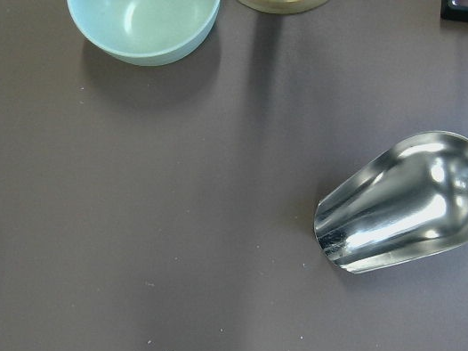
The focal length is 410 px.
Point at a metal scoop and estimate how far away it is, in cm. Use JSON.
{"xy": [407, 199], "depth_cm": 34.5}
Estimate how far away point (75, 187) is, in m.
0.387
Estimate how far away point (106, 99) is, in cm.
39.8
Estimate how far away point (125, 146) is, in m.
0.390
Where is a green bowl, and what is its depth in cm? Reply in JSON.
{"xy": [144, 27], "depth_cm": 39.9}
